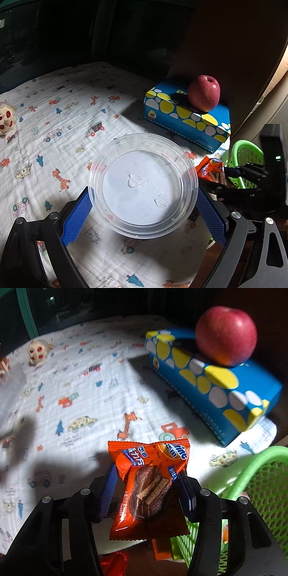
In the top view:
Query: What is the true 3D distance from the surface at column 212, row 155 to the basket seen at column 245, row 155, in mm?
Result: 160 millimeters
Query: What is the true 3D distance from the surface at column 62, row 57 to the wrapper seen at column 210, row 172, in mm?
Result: 724 millimeters
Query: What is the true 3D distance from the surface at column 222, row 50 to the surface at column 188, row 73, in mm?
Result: 147 millimeters
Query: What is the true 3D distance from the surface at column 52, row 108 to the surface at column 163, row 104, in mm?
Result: 322 millimeters
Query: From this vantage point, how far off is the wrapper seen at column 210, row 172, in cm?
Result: 22.0 centimeters
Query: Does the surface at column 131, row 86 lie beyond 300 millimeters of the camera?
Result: Yes
